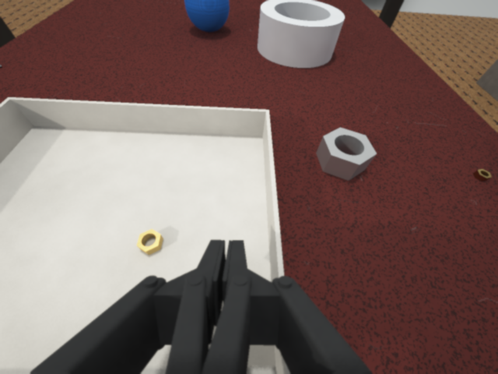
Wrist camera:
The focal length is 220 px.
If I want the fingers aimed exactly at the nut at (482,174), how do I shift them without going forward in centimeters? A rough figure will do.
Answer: Roughly 21cm right and 2cm up.
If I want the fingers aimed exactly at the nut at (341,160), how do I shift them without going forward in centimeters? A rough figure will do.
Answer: Roughly 8cm right and 4cm up.
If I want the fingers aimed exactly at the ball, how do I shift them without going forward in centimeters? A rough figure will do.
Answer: Roughly 5cm left and 22cm up.
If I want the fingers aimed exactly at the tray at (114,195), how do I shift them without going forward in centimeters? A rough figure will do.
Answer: Roughly 9cm left and 1cm up.
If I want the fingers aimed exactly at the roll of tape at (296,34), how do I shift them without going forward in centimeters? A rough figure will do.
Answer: Roughly 7cm right and 17cm up.
